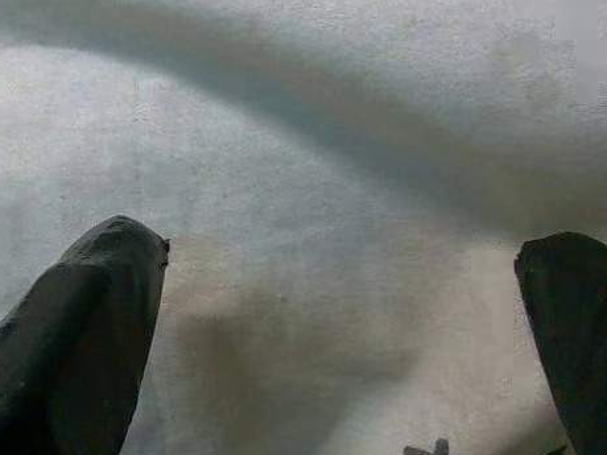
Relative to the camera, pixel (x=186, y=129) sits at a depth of 10.6 centimeters.
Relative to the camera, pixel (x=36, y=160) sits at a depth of 11.0 centimeters.
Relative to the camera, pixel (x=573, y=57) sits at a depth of 8.5 centimeters.
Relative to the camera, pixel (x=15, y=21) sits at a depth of 11.6 centimeters.
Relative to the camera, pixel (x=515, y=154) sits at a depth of 9.0 centimeters.
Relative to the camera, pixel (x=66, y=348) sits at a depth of 6.3 centimeters.
